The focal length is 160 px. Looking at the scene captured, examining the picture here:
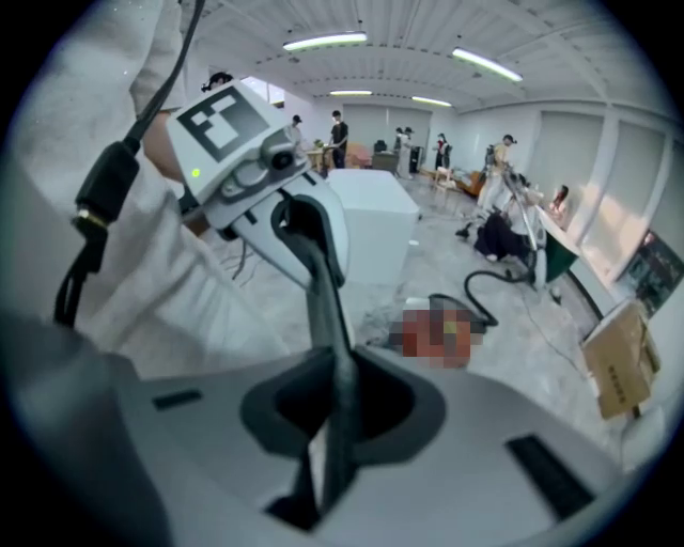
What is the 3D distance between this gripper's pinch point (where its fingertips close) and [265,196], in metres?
0.133

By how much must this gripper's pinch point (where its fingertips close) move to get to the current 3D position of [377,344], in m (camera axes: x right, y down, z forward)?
(0.189, 0.394, 0.768)

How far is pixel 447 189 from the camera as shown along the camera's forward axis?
228.3cm

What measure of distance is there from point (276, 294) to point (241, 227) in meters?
1.140

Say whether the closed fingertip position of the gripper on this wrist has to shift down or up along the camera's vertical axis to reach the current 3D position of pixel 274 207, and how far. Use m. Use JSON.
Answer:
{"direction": "up", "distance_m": 0.106}

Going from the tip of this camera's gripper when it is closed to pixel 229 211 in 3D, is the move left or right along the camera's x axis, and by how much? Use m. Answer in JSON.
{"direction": "left", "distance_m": 0.092}

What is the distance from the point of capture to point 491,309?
3.317 feet

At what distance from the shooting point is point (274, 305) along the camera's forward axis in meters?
1.073

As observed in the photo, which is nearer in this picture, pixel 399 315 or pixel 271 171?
pixel 271 171

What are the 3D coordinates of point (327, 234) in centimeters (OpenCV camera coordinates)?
(-1.7, -3.1, 14.5)

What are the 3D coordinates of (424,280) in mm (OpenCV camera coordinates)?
(656, 104, 1266)

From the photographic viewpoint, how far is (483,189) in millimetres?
2835

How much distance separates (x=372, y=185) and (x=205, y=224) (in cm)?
254.5

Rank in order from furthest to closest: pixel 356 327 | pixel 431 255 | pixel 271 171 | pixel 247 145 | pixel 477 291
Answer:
1. pixel 431 255
2. pixel 477 291
3. pixel 356 327
4. pixel 271 171
5. pixel 247 145

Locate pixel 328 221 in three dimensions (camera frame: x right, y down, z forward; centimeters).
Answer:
(-1.7, -4.3, 14.5)

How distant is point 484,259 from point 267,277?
2.261 m

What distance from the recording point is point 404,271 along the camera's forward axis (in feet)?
4.414

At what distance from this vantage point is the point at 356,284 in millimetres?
1233

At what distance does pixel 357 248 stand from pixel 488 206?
3.774 metres

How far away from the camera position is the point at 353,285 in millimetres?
1222

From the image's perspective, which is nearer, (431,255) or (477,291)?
(477,291)

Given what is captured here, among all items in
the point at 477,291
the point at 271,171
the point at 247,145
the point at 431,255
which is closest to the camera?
the point at 247,145

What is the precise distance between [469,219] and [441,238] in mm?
1244

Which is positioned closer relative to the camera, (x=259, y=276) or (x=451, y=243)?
(x=259, y=276)

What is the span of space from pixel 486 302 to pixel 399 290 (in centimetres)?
77.5

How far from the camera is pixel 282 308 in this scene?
1054mm

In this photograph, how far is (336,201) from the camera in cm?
15.1
